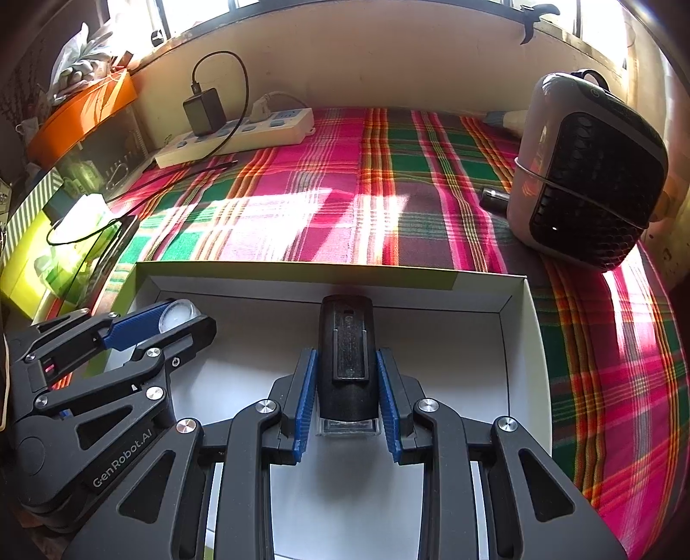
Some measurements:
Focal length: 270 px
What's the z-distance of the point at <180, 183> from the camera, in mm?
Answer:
273
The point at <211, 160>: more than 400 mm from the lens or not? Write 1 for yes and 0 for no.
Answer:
0
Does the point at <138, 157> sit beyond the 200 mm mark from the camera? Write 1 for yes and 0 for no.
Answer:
1
